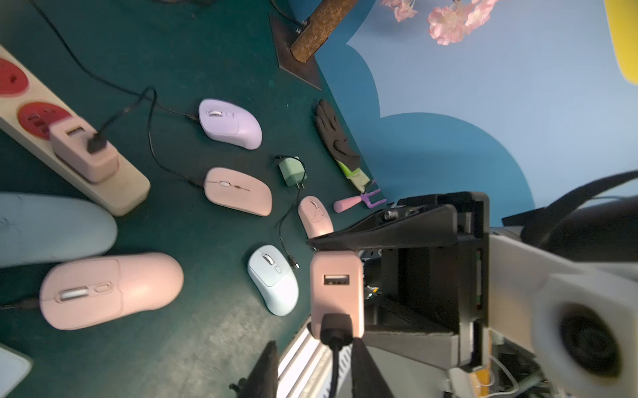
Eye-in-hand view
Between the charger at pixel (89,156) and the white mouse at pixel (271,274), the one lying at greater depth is the white mouse.
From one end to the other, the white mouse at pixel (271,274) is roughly 10.3 centimeters.
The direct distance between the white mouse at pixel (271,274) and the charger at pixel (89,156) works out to 22.9 centimeters.
